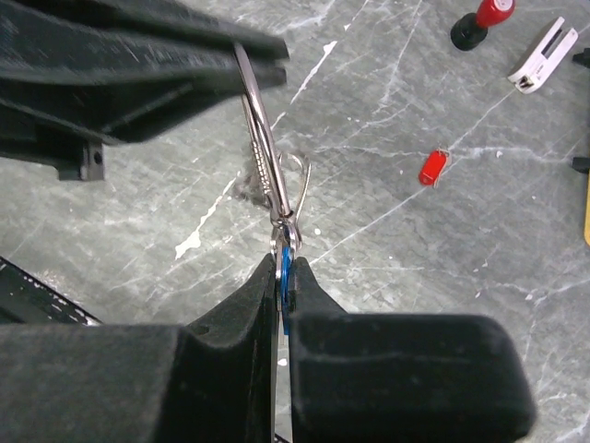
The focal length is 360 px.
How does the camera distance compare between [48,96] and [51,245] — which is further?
[51,245]

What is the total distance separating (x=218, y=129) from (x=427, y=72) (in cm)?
27.8

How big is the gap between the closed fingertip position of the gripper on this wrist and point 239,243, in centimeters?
28.4

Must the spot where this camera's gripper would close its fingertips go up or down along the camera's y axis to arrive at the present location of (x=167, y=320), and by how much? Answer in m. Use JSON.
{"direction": "down", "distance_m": 0.099}

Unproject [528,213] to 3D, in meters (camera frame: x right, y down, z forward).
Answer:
(0.304, -0.007, 0.482)

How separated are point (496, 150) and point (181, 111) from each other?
0.449 metres

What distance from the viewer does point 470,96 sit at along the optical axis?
47.5 cm

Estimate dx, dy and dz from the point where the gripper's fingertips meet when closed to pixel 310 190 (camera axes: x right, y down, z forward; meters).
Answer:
(0.013, -0.051, 0.290)

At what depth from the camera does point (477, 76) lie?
1.567 ft

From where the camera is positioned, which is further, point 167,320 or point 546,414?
point 546,414

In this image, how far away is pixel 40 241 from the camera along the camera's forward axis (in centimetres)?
39.4

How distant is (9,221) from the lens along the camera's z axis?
1.279ft

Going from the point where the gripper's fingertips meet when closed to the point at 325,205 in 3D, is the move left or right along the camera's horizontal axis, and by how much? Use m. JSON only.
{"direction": "right", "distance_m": 0.032}

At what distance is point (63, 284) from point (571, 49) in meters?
0.714

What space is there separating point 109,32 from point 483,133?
0.475 meters

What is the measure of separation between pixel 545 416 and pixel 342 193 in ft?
1.321

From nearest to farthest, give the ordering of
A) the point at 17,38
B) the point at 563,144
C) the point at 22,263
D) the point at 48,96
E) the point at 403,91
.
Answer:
the point at 17,38 < the point at 48,96 < the point at 22,263 < the point at 403,91 < the point at 563,144

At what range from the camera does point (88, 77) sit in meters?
0.109

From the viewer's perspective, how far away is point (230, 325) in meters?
0.078

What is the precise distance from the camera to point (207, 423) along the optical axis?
0.138 feet

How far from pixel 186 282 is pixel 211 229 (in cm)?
6.7

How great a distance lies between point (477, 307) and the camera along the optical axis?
0.467 metres

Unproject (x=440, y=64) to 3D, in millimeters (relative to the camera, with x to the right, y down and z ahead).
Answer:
(181, -202, 470)

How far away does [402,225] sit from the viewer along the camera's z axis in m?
0.455

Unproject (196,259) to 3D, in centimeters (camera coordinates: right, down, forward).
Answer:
(-12.1, 4.7, 41.7)

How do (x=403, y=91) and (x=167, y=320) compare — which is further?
(x=403, y=91)

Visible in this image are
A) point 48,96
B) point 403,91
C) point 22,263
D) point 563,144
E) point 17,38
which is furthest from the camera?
point 563,144
